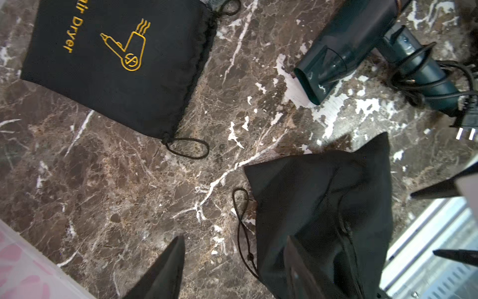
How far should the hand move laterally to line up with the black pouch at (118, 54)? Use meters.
left by 0.171
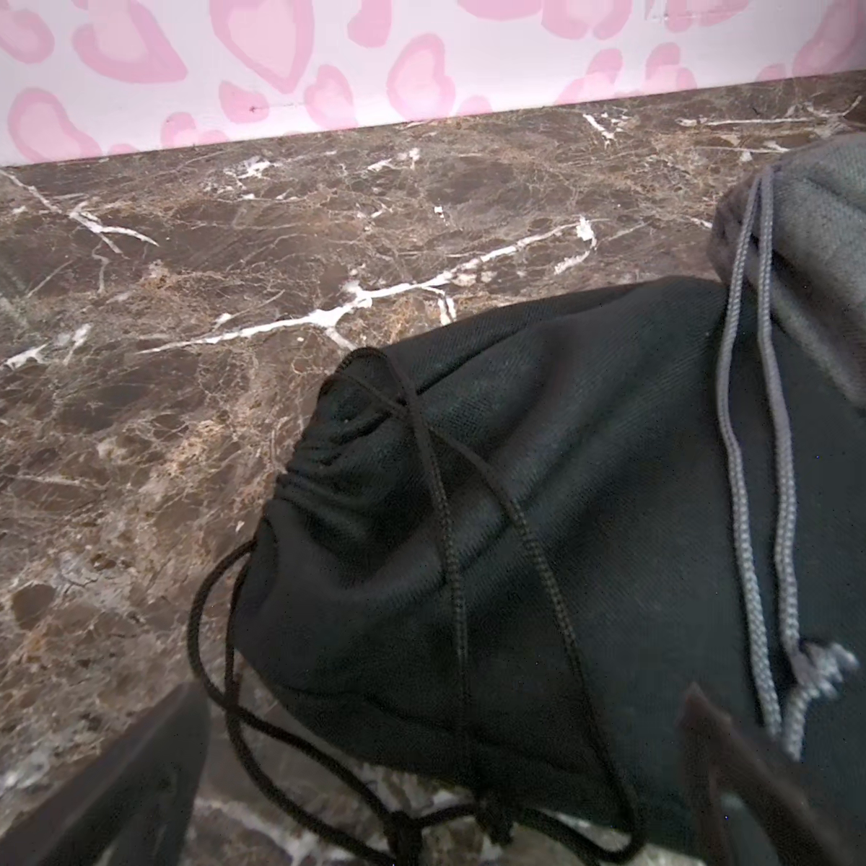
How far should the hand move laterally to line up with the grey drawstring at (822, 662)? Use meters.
right by 0.088
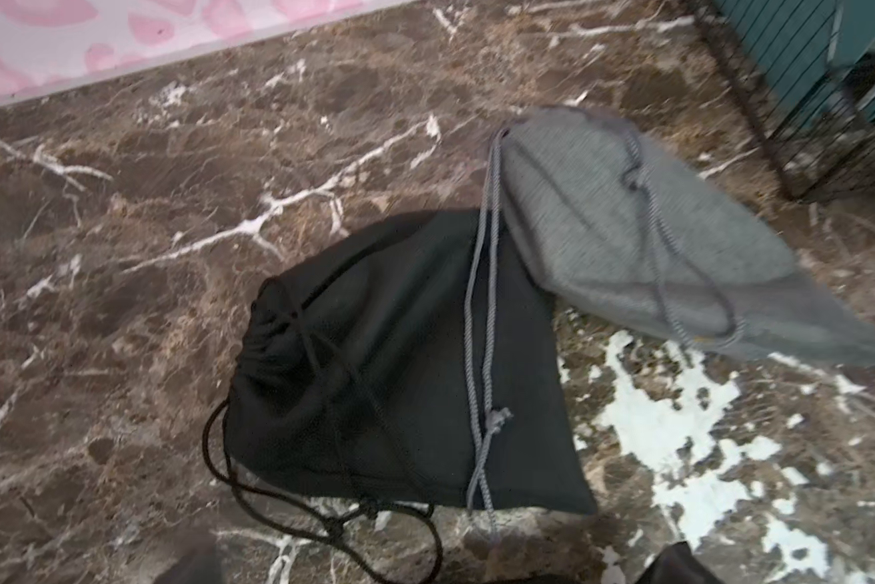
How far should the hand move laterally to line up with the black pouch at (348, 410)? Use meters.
left by 0.044
